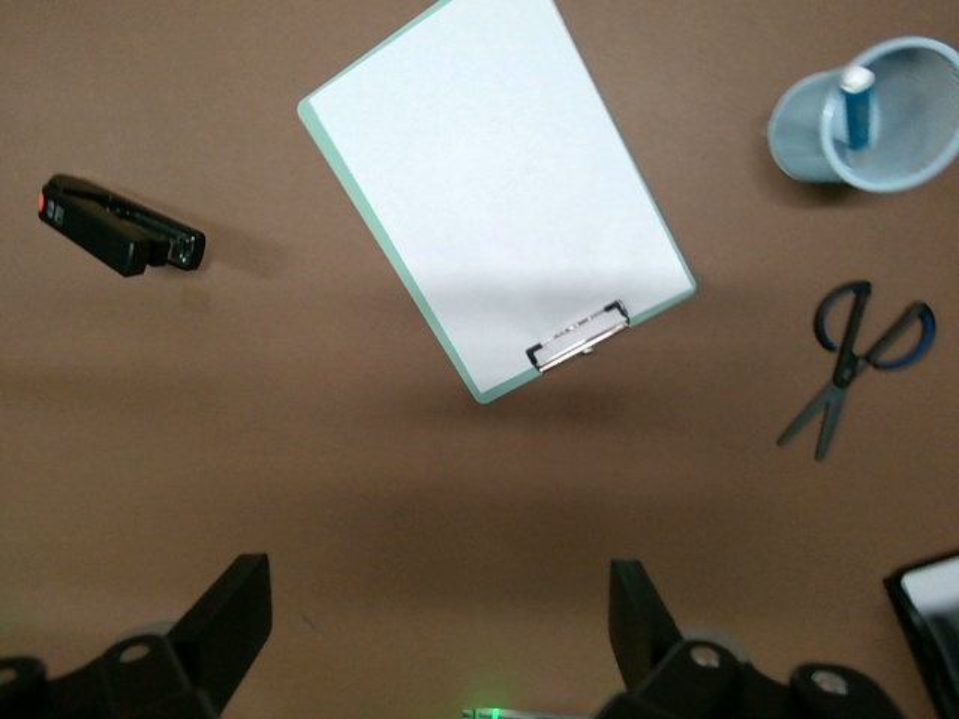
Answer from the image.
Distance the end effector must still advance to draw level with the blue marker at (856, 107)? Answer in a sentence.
Moving straight along its axis, the tool tip reaches the level of the blue marker at (856, 107) after 0.22 meters.
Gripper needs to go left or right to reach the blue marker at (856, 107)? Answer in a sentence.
The lateral correction needed for the blue marker at (856, 107) is to the right.
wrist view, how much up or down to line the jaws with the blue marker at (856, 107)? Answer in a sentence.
In the wrist view, the vertical jog that puts the tool tip in line with the blue marker at (856, 107) is 0.20 meters up.
